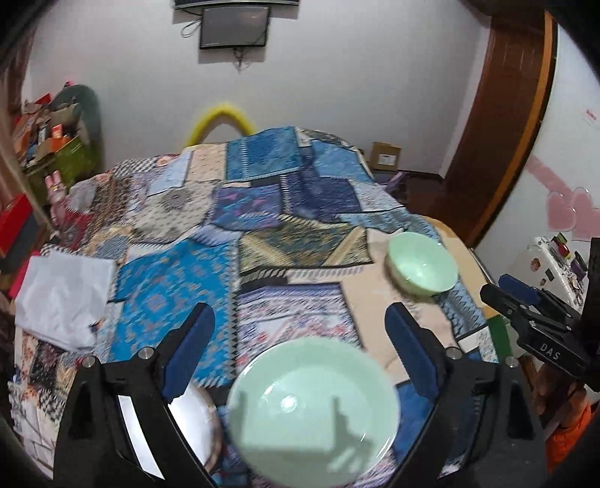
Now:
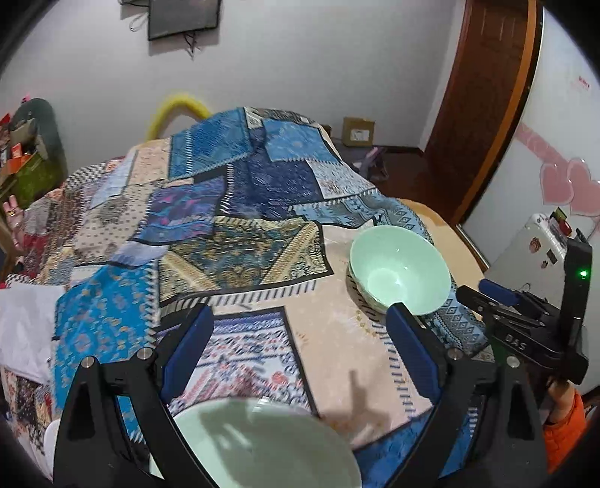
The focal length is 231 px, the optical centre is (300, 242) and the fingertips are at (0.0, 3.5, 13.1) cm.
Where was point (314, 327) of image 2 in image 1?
[363, 297]
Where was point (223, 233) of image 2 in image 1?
[289, 227]
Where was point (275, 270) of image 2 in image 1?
[334, 256]
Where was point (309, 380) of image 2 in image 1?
[361, 331]
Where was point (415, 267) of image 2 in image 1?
[433, 264]
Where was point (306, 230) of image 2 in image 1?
[356, 230]
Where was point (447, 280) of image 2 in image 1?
[454, 276]
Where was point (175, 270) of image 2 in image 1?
[255, 249]
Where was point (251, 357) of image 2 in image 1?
[319, 313]
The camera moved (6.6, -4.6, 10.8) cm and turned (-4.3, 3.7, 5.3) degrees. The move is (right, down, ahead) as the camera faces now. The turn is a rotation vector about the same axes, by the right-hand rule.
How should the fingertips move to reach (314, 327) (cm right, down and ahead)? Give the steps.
Same point in image 1: (363, 297)
Lens distortion: small
Corrected for the turn = (363, 297) rotated by (4.3, -3.7, -5.3) degrees = (350, 273)
Disparity in y = 273 − 327 = -54 px
Pixels from centre = 273 − 242 = 31 px
Depth = (focal length × move down − pixels from centre × move ahead) / disparity = (231 × (-4.6) − 31 × 10.8) / (-54) = (-1062.6 − 334.8) / (-54) = -1397.4 / (-54) = 25.9 cm
Right of the camera ≈ 1.6 cm
Down from the camera ≈ 10.0 cm
Offset = (right, down, depth) − fingertips = (1.6, 10.0, 25.9) − (0.0, 3.5, 13.1) = (1.6, 6.5, 12.8) cm
Would closing now pinch that exact spot? no
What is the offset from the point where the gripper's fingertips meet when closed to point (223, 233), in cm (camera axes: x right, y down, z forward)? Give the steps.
Same point in image 1: (289, 227)
Lens distortion: small
Corrected for the turn = (289, 227) rotated by (4.3, -3.7, -5.3) degrees = (272, 211)
Disparity in x = 272 − 223 = 49 px
Pixels from centre = 272 − 300 = -28 px
Depth = (focal length × move right − pixels from centre × move ahead) / disparity = (231 × 6.6 − (-28) × 10.8) / 49 = (1524.6 − (-302.4)) / 49 = 1827 / 49 = 37.3 cm
Right of the camera ≈ -13.1 cm
Down from the camera ≈ -1.6 cm
Offset = (right, down, depth) − fingertips = (-13.1, -1.6, 37.3) − (0.0, 3.5, 13.1) = (-13.1, -5.1, 24.2) cm
Would closing now pinch that exact spot? no
